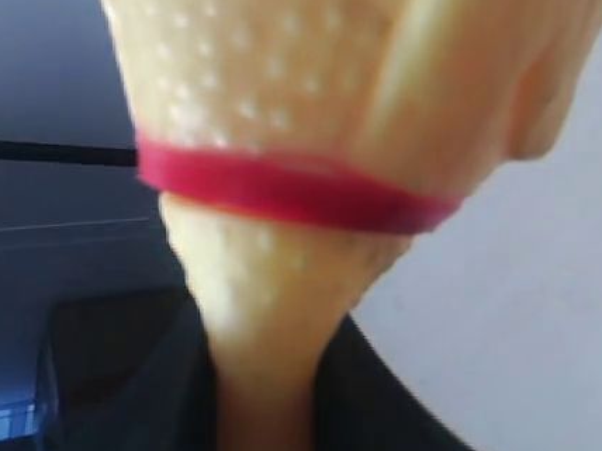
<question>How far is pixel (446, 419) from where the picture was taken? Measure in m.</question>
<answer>Approximately 0.54 m.</answer>
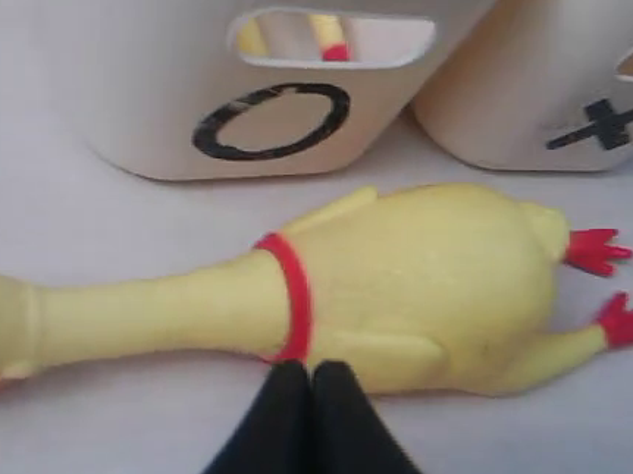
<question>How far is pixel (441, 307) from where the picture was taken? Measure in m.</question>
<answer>Approximately 0.27 m.</answer>
